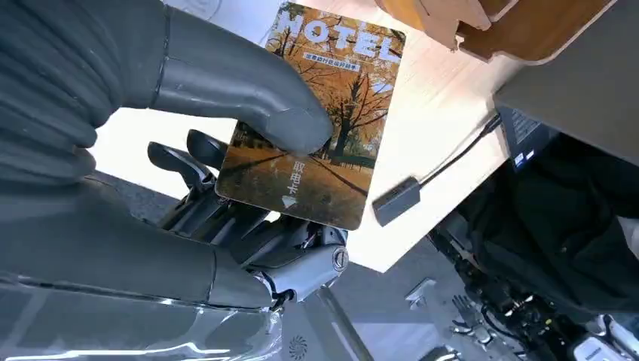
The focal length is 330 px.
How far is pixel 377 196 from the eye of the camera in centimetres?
42.9

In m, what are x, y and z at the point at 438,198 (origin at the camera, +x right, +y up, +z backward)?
(0.191, -0.025, -0.521)

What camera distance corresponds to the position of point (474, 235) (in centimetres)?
81.5

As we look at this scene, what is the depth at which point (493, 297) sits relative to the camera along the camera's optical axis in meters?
1.768

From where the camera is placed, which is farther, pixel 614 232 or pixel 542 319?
pixel 542 319

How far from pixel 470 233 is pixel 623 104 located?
576 millimetres

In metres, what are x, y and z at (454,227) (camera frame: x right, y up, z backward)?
(0.336, -0.111, -0.814)

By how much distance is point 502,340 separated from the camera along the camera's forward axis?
164.2cm

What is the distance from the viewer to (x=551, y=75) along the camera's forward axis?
1.179 feet

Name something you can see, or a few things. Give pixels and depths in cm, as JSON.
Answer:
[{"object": "hotel card", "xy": [348, 109], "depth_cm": 12.6}]

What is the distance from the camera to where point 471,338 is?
67.46 inches

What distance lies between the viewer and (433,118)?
38.4cm

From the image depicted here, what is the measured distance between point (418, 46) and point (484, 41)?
0.134m

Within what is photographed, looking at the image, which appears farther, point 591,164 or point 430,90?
point 591,164

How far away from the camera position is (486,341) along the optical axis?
65.67 inches

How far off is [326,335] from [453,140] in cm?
114.2

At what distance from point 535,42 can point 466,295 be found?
6.534 ft

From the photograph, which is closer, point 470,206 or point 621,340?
point 470,206
